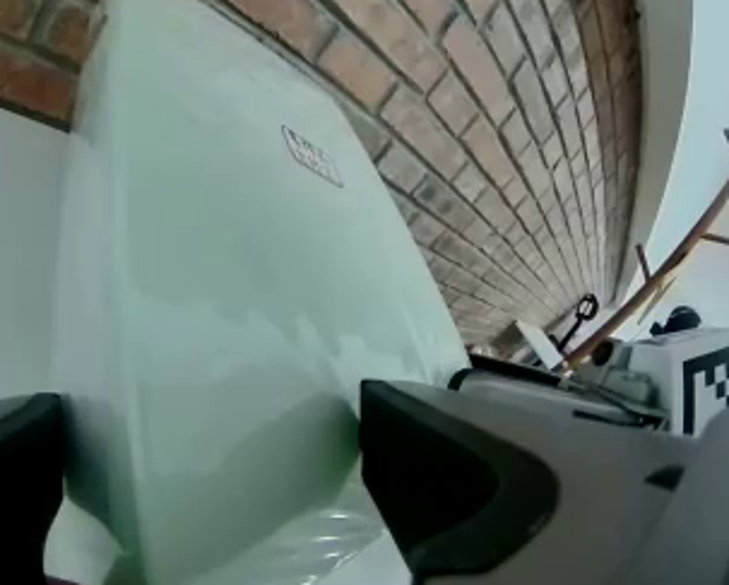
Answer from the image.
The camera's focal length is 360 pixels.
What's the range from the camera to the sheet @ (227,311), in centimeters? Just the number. 8.6
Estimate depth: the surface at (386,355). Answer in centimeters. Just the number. 13.7
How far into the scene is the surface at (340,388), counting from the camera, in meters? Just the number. 0.112
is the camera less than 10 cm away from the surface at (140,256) yes
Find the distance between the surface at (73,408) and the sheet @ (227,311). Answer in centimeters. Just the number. 4.4
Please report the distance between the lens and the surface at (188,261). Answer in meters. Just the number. 0.081
